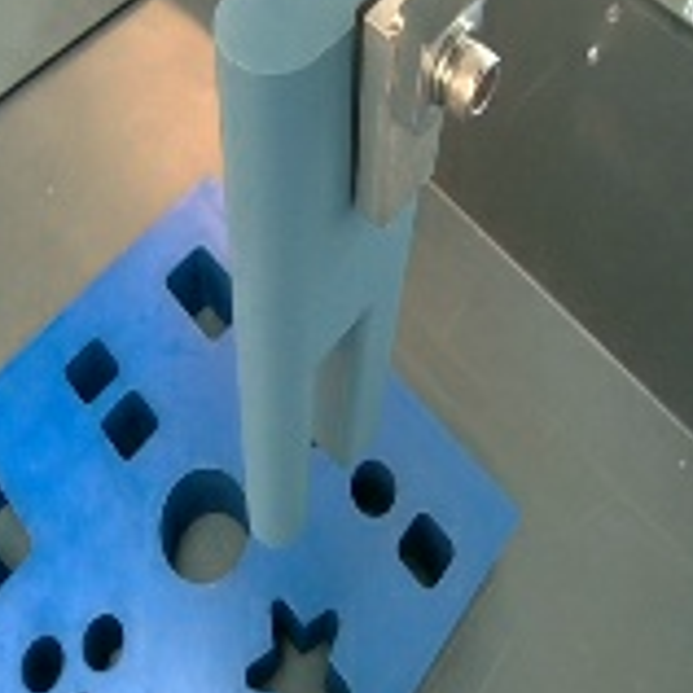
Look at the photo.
Depth of the surface at (239,489) from the viewer in mm? Just the number.

344

i need the depth for the surface at (603,567)
Give it in mm. Just the number.

394

Is the surface at (673,361) further away from the camera than the surface at (186,379)? Write 1 for yes and 0 for no.

1

